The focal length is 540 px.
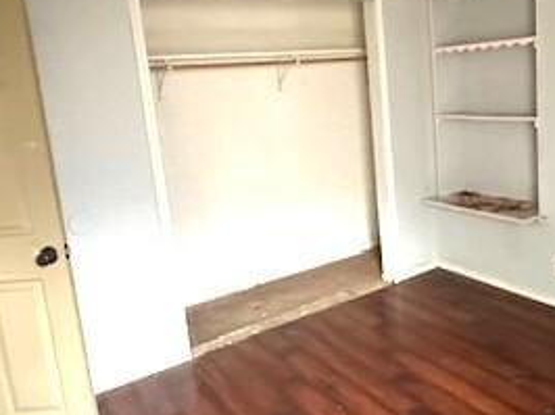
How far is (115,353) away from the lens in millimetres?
3042

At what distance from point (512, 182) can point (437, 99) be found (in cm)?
81

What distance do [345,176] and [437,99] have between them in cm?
105

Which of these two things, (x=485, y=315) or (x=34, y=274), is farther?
(x=485, y=315)

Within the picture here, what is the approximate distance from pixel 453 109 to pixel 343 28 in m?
1.10

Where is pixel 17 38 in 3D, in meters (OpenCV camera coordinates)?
(-0.97, -0.66, 2.22)

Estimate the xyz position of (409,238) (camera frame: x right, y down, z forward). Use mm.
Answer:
(1000, 225, 3891)

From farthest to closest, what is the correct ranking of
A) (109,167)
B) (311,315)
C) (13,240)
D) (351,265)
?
(351,265) > (311,315) > (109,167) > (13,240)

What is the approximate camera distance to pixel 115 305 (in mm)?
2994

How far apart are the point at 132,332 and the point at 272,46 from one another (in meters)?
2.09

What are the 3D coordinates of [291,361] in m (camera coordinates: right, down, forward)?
(0.10, 0.83, 3.04)

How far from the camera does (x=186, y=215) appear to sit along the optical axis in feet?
12.7

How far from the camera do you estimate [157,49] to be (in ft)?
11.6

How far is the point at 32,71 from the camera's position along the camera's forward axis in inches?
88.4

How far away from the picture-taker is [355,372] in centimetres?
283

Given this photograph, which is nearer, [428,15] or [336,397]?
[336,397]

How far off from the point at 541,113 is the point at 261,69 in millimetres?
1957

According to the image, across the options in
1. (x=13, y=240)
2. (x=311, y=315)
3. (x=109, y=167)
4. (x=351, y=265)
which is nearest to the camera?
(x=13, y=240)

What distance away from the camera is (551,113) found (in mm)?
2880

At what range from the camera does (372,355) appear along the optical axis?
2952 mm

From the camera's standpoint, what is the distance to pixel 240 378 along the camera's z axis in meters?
2.97

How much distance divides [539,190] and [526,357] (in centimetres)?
101

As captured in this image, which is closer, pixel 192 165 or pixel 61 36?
pixel 61 36
